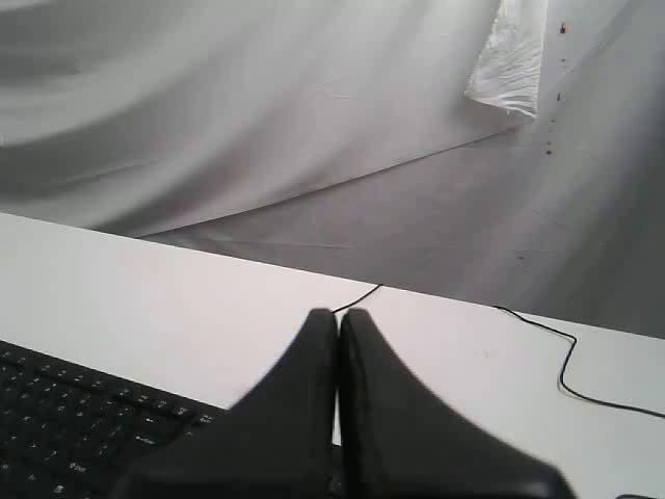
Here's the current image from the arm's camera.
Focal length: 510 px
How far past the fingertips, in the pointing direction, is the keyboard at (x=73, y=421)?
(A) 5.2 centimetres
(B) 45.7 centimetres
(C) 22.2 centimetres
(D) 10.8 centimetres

(C)

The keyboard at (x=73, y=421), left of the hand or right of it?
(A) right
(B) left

(B)

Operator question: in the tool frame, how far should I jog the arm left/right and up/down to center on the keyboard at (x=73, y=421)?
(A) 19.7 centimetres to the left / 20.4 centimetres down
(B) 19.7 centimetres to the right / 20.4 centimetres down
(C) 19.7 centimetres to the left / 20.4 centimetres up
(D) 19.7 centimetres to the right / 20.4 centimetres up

(A)

